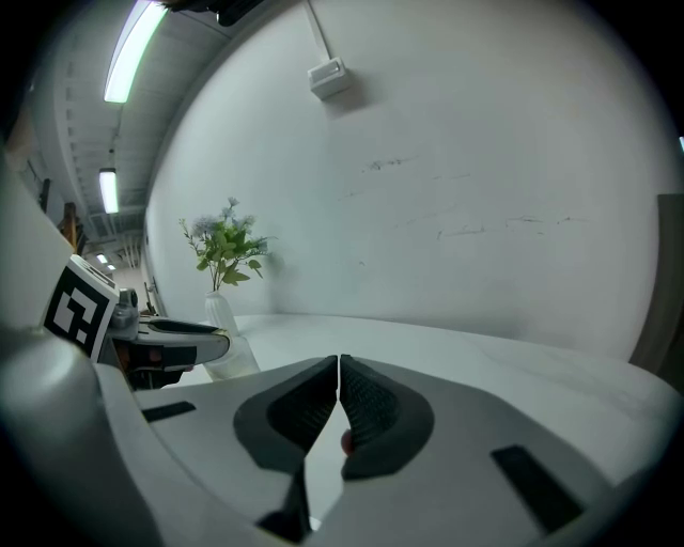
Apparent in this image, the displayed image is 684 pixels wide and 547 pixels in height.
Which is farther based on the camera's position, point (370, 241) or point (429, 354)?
point (370, 241)

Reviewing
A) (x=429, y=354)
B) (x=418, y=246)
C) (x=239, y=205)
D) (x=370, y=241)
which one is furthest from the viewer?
(x=239, y=205)

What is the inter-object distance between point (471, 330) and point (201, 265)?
598 mm

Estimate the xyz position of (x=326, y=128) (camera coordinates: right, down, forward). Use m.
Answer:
(-0.031, -0.324, 0.281)

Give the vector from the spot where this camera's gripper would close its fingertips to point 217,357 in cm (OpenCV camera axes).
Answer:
(-12.6, 3.5, 3.3)

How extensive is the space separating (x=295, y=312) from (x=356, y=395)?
382 mm

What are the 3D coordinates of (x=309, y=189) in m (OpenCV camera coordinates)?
(-0.070, -0.195, 0.335)

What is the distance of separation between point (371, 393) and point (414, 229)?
0.891ft

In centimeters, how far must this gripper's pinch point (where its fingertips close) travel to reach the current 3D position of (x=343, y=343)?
18.0

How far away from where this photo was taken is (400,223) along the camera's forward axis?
27.8cm

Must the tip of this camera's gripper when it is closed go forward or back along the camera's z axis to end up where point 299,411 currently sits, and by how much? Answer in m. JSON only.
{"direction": "back", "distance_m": 0.040}

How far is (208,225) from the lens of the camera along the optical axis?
273 mm

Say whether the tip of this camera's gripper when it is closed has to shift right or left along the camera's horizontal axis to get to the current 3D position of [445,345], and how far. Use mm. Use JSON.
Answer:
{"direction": "right", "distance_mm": 166}

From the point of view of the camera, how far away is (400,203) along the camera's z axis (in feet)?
0.882

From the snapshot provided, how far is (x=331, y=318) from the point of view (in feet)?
1.232

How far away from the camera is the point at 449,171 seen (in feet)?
0.716

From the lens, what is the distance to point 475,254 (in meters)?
0.233

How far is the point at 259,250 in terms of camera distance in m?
0.383

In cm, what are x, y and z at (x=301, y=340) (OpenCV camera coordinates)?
(-7.7, 12.8, 30.6)

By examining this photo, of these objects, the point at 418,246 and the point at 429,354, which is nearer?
the point at 429,354

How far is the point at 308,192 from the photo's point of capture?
338 mm

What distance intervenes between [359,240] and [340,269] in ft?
0.251

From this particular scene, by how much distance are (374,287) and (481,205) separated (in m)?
0.252

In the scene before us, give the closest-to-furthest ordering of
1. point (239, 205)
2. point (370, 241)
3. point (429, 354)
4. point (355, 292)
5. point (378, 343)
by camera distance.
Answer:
point (429, 354), point (378, 343), point (370, 241), point (355, 292), point (239, 205)

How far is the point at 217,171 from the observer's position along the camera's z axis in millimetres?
465

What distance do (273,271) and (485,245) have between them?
498 millimetres
